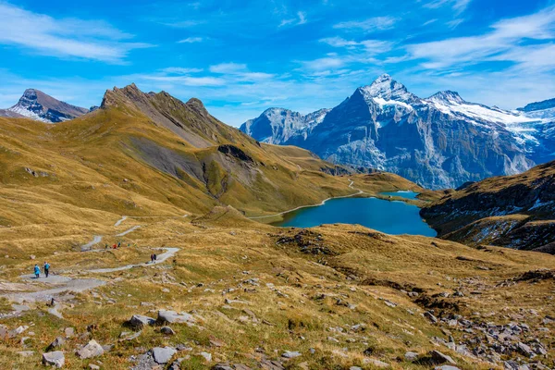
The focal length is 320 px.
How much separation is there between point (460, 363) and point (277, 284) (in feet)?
83.8

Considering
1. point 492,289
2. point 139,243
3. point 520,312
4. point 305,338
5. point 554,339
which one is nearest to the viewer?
point 305,338

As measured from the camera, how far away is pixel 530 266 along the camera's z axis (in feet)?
192

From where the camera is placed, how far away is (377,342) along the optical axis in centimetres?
2255

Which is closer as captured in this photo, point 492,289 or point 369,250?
point 492,289

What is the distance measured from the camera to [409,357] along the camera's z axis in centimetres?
1889

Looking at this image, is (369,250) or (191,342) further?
(369,250)

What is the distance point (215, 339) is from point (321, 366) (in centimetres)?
561

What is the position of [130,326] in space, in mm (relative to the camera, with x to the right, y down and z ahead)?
(-7813, 7567, 17297)

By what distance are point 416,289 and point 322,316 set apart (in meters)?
23.3

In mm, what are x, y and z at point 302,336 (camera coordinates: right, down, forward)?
(1643, 10135, 21750)

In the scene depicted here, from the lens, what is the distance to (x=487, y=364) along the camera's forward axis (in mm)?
19031

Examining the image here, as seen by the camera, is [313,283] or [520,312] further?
[313,283]

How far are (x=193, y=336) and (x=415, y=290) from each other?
36373mm

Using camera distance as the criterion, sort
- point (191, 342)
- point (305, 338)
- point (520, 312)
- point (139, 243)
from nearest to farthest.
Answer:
point (191, 342), point (305, 338), point (520, 312), point (139, 243)

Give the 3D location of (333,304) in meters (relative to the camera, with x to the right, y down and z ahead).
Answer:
(5.56, 11.89, 32.22)

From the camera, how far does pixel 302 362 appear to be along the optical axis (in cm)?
1616

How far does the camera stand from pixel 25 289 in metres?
26.1

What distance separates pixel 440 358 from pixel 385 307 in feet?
56.2

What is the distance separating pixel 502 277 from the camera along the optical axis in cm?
4997

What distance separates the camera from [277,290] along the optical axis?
33562mm

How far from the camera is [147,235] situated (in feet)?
245

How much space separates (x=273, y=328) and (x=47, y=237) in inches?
2192
